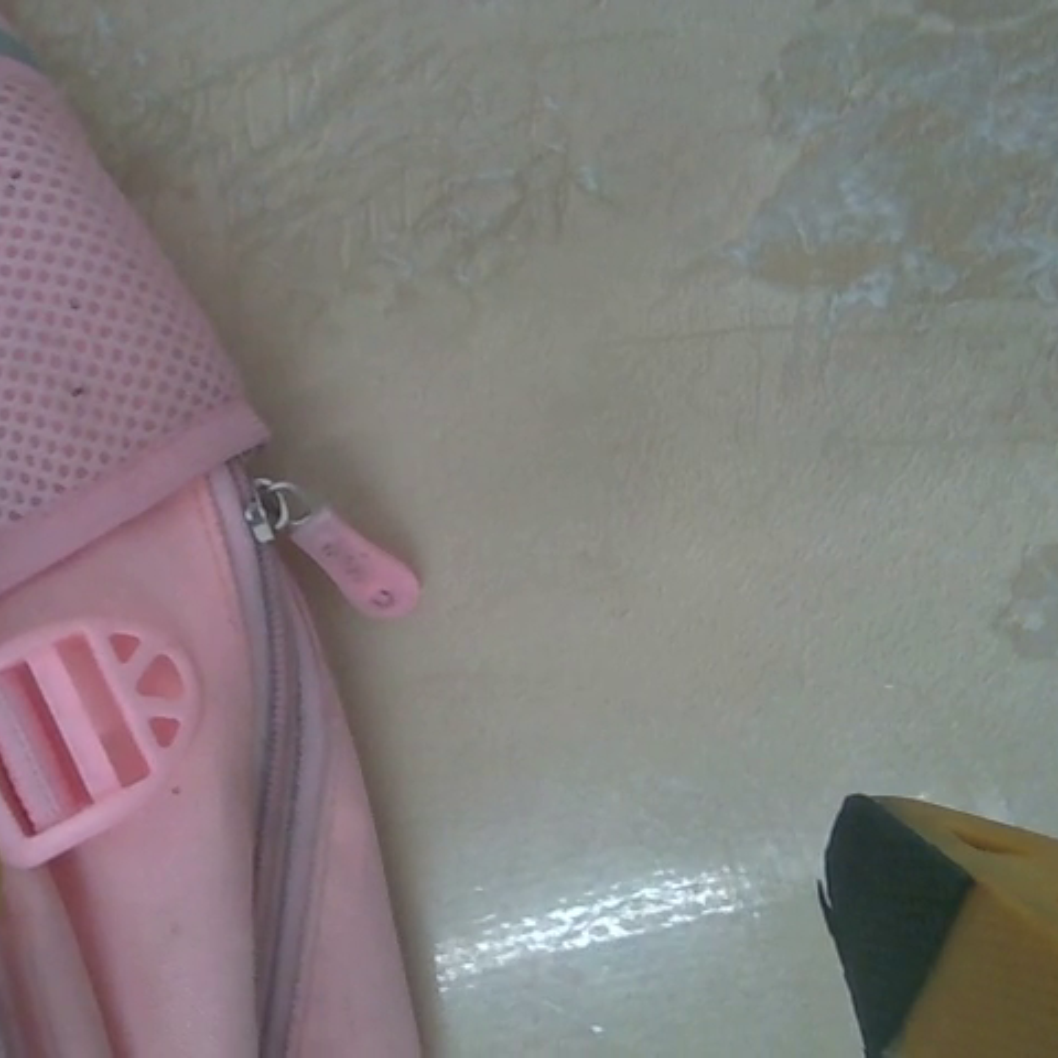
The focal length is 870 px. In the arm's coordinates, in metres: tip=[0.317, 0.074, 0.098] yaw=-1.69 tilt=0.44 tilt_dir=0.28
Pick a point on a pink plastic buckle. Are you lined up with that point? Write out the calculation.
Pink plastic buckle: at (73, 726)
Spot straight below the gripper: (491, 662)
Offset right in the picture ~ -0.062 m
Offset up in the picture ~ -0.002 m
Picture right, in the arm's axes = (cos(yaw), sin(yaw)) = (cos(-1.69), sin(-1.69)) = (-0.119, -0.993)
Picture up, in the arm's axes = (-sin(yaw), cos(yaw)) = (0.993, -0.119)
Move = offset right * picture right + offset up * picture up = -0.062 * (-0.119, -0.993) + (-0.002) * (0.993, -0.119) = (0.005, 0.062) m
Goal = tip + move = (0.317, 0.074) + (0.005, 0.062) = (0.322, 0.136) m
Length of the move = sqrt(0.005**2 + 0.062**2) = 0.062 m
Lined up (within 0.02 m)? 0.062 >= 0.02, so no
